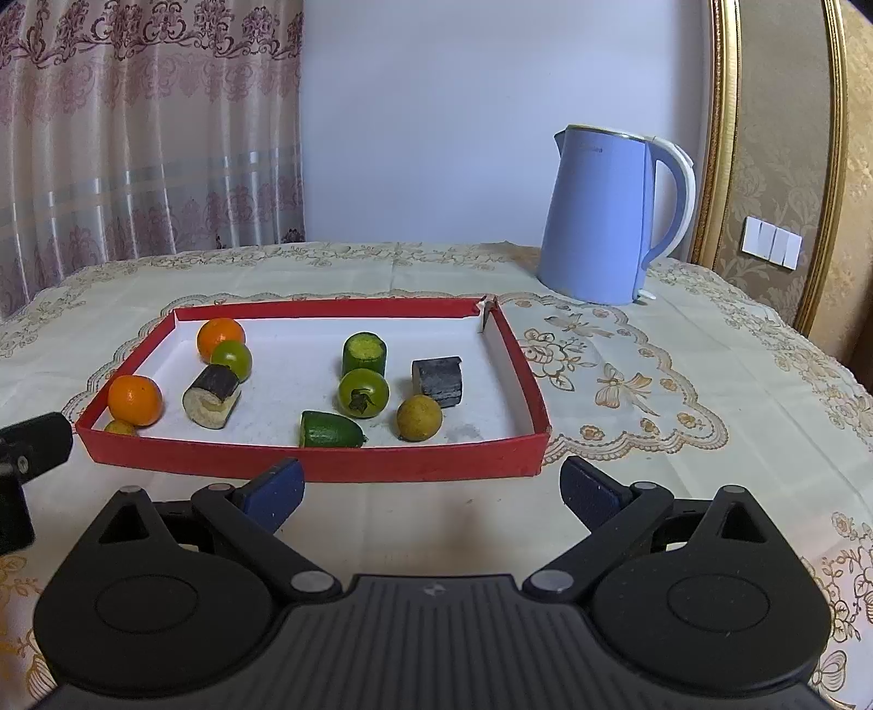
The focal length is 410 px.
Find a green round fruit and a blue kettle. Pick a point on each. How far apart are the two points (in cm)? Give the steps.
Green round fruit: pixel (362, 392), depth ≈ 26.2 cm
Blue kettle: pixel (598, 250), depth ≈ 47.4 cm
Offset in the image plane ≈ 30.2 cm
Depth offset = 47.4 - 26.2 = 21.2 cm
Straight-line distance = sqrt(offset in the image plane^2 + depth offset^2) = sqrt(30.2^2 + 21.2^2) = 36.9 cm
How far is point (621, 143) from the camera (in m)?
0.405
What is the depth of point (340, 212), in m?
1.257
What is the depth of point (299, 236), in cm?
134.4
